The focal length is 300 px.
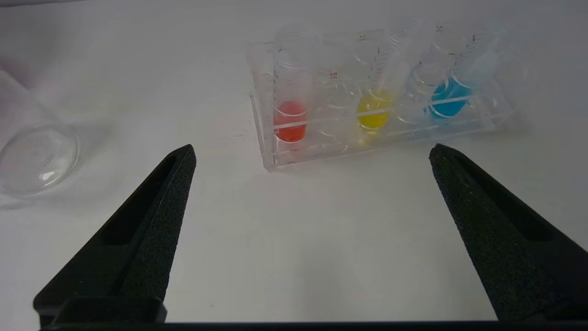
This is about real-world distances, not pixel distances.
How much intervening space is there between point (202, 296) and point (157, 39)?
0.922 ft

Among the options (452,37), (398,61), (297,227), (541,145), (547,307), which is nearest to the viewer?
(547,307)

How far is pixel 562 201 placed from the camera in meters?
0.281

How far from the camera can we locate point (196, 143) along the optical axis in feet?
0.936

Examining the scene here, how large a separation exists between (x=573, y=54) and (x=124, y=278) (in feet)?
1.682

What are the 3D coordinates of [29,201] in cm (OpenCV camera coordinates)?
(-22.6, 3.3, 25.3)

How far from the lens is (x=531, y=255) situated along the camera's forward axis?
2.70 inches

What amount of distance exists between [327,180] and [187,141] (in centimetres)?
13.9

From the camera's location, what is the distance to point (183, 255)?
24.1 cm

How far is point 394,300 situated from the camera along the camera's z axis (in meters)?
0.236

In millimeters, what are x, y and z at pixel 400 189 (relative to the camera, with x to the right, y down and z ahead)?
(102, 25, 277)

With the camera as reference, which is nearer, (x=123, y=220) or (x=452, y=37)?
(x=123, y=220)

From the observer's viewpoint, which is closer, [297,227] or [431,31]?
[297,227]

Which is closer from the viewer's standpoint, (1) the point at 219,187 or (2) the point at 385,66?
(2) the point at 385,66

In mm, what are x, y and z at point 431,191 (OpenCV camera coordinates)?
(132, 27, 278)

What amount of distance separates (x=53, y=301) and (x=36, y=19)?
41.8 centimetres

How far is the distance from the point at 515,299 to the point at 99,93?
359 mm

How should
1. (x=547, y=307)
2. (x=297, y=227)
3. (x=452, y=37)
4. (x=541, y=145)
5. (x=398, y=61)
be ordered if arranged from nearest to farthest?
(x=547, y=307)
(x=398, y=61)
(x=297, y=227)
(x=541, y=145)
(x=452, y=37)

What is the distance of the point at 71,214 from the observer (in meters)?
0.251

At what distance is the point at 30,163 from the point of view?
265mm

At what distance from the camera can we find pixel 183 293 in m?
0.230

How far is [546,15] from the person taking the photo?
391mm

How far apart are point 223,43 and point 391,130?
21.2cm
